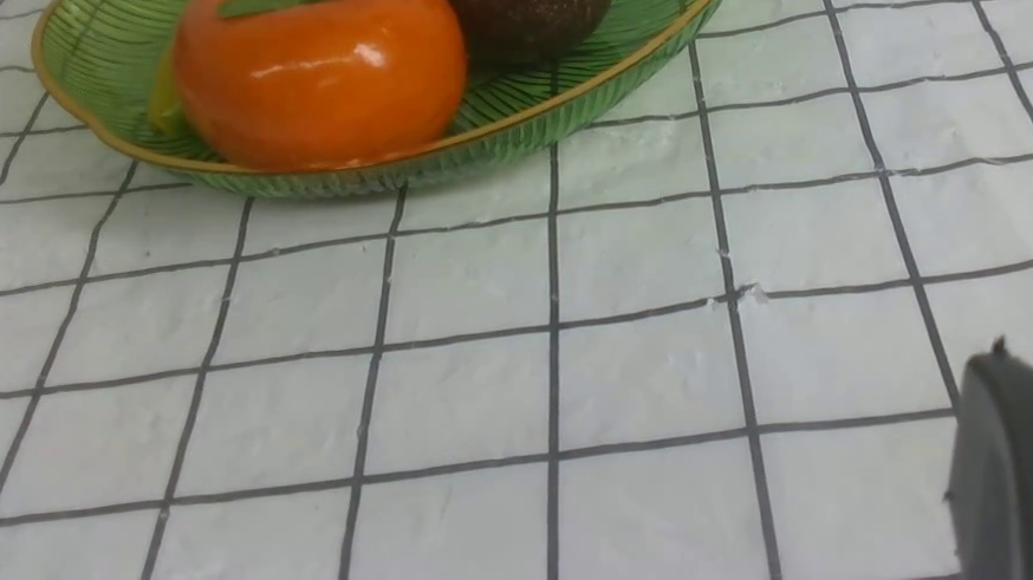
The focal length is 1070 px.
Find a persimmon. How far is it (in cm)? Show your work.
Pixel: (319, 62)
Endpoints: (172, 73), (465, 50)
Apparent size = √((465 - 172)² + (73 - 50)²) = 294 px
True size ≈ 8.1 cm
Distance from the camera = focal length · true size / apparent size = 1070 · 8.1 / 294 = 29.5 cm
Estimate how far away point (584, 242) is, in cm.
30.2
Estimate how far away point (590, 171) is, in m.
0.324
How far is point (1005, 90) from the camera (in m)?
0.322
